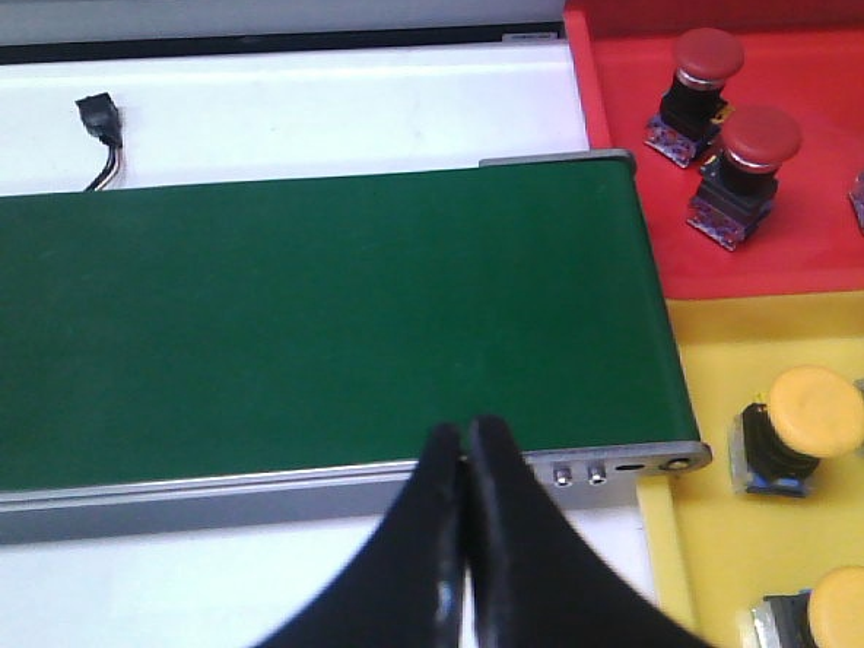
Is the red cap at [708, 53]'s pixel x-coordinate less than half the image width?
no
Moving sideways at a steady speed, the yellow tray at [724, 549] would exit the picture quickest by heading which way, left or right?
right
